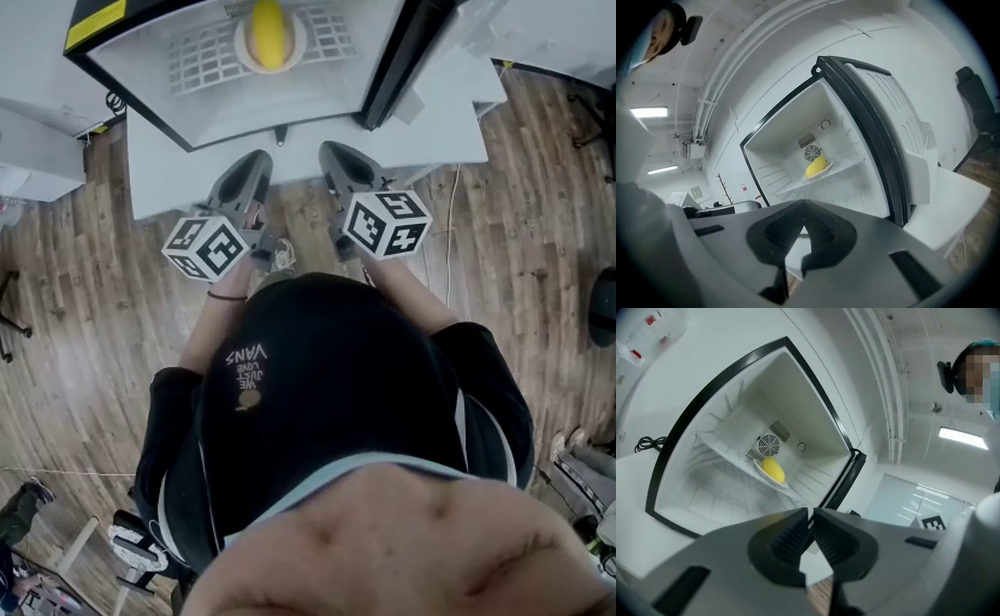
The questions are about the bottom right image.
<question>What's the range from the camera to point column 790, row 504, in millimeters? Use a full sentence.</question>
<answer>From the lens, point column 790, row 504 is about 384mm away.</answer>
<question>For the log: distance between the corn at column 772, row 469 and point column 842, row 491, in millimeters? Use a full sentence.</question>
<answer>distance from the corn at column 772, row 469 to point column 842, row 491 is roughly 228mm</answer>
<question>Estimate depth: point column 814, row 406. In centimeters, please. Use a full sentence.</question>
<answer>Looking through the camera, point column 814, row 406 is about 25.2cm away.</answer>
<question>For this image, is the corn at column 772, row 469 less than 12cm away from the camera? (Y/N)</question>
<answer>N</answer>
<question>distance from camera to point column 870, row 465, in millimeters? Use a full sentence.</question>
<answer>The depth of point column 870, row 465 is 2158mm.</answer>
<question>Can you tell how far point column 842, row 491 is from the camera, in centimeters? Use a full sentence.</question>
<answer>The camera is separated from point column 842, row 491 by 32.5cm.</answer>
